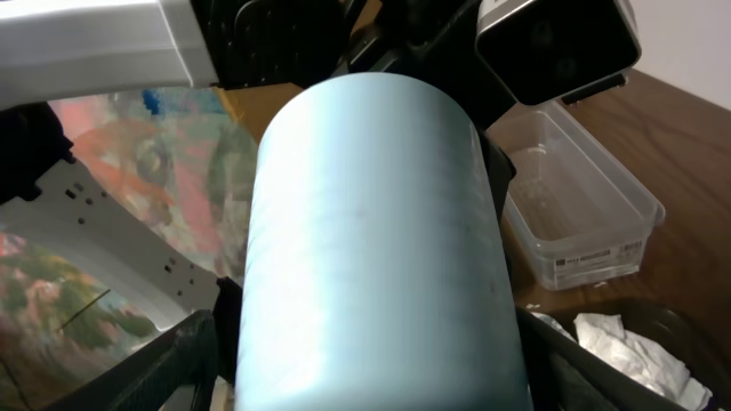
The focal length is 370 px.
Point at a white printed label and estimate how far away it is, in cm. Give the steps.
Location: (608, 256)
Edge pixels: (554, 268), (640, 248)
Span in the image = sqrt((640 - 554)^2 + (268 - 248)^2) = 88 px
Actual span ≈ 9.1 cm
Depth = focal length * actual span / span in the image = 370 * 9.1 / 88 = 38.3 cm
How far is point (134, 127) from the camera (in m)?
0.864
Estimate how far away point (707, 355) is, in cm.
34.3
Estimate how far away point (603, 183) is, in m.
0.469
